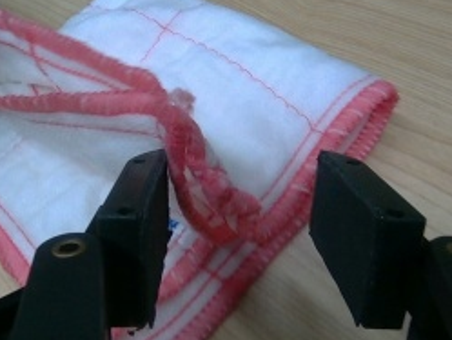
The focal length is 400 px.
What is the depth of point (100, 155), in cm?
13.7
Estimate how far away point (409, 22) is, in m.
0.189
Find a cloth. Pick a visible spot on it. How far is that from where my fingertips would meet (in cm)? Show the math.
Where the fingertips would meet: pixel (233, 195), depth ~ 11.2 cm
Cloth: pixel (249, 88), depth ~ 14.6 cm
Ahead = object depth - fingertip depth = 14.6 - 11.2 = 3.4 cm
Right of the fingertips ~ 0.9 cm
Down from the fingertips ~ -3.7 cm
Straight-line distance = sqrt(ahead**2 + right**2 + down**2) = sqrt(3.4**2 + 0.9**2 + (-3.7)**2) = 5.1 cm
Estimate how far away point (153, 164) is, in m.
0.092
